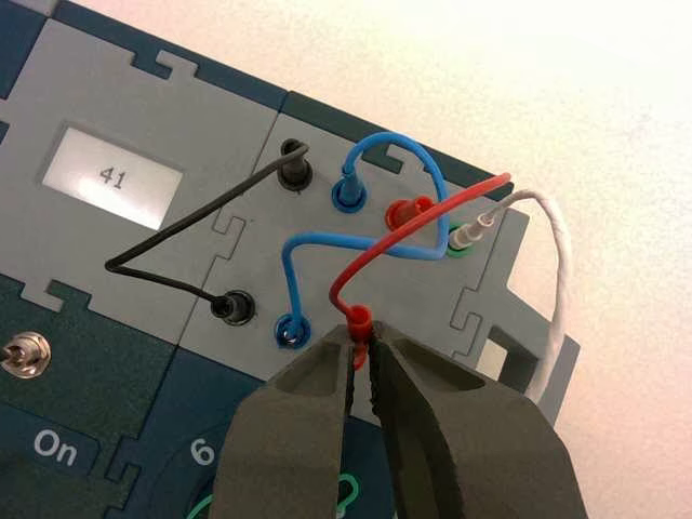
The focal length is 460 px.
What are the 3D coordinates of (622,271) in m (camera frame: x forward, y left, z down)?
(0.290, -0.172, 0.008)

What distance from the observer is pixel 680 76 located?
0.304m

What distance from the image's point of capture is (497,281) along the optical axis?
18.8 centimetres

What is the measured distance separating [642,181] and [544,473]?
0.940 feet

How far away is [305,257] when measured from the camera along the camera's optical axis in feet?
0.600

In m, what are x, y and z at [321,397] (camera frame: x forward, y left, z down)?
(0.086, 0.005, 0.026)

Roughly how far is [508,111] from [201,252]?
21.5cm

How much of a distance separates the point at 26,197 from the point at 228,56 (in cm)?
15.7

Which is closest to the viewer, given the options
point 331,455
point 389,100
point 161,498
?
point 331,455

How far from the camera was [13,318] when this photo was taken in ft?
0.565

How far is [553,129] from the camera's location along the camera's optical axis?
293 millimetres

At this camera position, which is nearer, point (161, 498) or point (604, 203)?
point (161, 498)

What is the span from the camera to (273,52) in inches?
11.24

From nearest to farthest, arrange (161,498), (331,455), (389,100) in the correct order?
(331,455), (161,498), (389,100)

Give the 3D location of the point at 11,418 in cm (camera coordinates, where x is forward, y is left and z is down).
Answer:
(16.9, 12.6, 6.0)

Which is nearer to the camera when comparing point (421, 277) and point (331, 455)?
point (331, 455)

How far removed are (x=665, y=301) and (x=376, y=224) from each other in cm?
21.8

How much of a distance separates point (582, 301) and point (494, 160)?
10.2 centimetres

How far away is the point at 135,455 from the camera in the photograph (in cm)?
17.1

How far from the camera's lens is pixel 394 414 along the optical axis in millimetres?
115

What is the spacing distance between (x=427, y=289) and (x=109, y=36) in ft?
0.546

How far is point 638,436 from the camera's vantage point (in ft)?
0.921
